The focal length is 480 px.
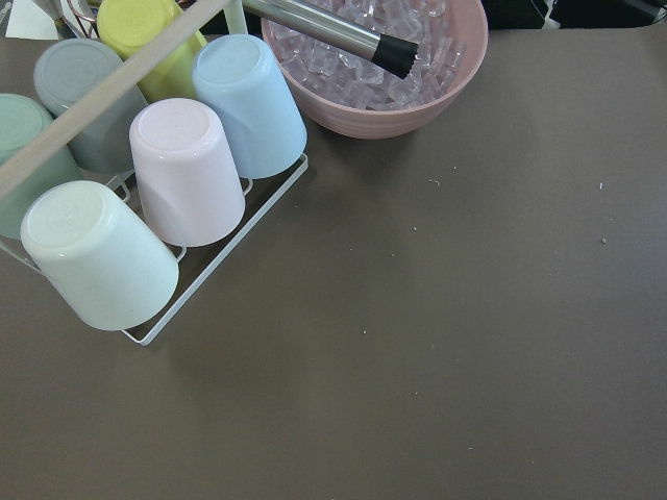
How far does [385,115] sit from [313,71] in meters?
0.10

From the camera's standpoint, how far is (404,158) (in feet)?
1.58

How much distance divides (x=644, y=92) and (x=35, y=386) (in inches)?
25.93

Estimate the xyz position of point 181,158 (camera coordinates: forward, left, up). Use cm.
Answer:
(29.3, 9.2, 5.7)

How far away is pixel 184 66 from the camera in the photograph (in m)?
0.36

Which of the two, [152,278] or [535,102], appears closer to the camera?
[152,278]

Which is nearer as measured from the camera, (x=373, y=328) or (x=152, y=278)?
(x=152, y=278)

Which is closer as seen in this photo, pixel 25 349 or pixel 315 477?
pixel 315 477

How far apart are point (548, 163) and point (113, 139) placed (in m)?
0.40

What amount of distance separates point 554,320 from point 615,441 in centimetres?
10.7

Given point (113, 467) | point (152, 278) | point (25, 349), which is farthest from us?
point (25, 349)

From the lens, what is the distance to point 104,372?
1.313 ft

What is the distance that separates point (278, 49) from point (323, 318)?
0.24 m

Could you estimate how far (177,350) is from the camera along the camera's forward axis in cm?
40.9

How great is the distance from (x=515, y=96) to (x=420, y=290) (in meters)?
0.24

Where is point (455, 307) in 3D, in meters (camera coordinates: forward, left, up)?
(0.432, -0.109, -0.049)

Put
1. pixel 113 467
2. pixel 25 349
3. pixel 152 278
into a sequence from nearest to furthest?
pixel 152 278
pixel 113 467
pixel 25 349

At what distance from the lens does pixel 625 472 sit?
38.9 centimetres

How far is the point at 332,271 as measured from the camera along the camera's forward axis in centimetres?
43.9

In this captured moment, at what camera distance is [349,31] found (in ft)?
1.34

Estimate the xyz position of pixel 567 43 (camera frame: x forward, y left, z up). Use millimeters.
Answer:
(542, -262, 235)

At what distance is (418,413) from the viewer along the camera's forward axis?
39.9cm

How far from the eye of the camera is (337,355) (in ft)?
1.35
